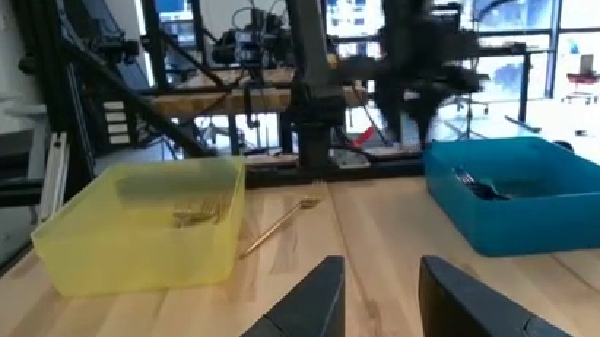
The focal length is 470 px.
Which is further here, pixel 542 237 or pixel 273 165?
pixel 273 165

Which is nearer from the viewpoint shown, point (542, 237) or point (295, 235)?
point (542, 237)

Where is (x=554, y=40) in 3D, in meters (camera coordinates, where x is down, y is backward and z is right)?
(-1.056, -3.741, 2.079)

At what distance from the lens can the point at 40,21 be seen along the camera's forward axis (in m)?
0.712

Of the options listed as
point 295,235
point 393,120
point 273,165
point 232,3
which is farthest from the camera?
point 232,3

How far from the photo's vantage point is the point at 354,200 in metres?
0.671

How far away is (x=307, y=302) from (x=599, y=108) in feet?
14.324

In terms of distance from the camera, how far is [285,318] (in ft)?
0.236

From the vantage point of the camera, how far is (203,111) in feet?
5.834

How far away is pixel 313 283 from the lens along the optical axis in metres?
0.086

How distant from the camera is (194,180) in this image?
26.99 inches

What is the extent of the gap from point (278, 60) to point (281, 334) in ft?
6.348

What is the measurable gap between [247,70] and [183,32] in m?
1.287

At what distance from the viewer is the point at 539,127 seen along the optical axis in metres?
3.717

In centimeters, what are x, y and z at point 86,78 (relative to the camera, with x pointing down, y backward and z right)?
(-14.0, -78.9, -33.1)

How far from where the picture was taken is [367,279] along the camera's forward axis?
0.461 meters

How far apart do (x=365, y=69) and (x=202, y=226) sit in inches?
8.82
